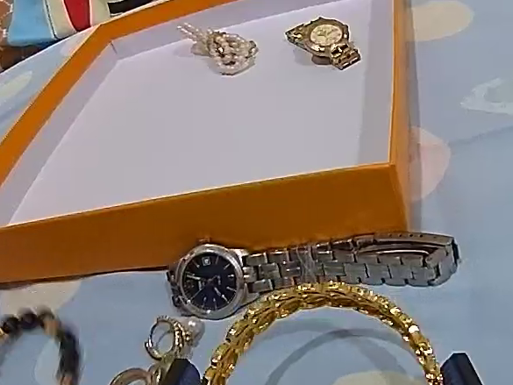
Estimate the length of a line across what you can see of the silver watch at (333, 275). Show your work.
True size ≈ 9.1 cm
Opposite edges: (169, 284), (456, 269)
Size in pixels = √((456 − 169)² + (284 − 269)²) = 287 px
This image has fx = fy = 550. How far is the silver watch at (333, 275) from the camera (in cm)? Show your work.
Depth = focal length × true size ÷ size in pixels = 550 × 9.1 ÷ 287 = 17.4 cm
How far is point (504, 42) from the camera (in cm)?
22.9
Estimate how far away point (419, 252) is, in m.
0.153
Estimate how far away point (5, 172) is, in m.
0.250
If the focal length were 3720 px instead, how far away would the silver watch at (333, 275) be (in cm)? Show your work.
Depth = focal length × true size ÷ size in pixels = 3720 × 9.1 ÷ 287 = 118.0 cm
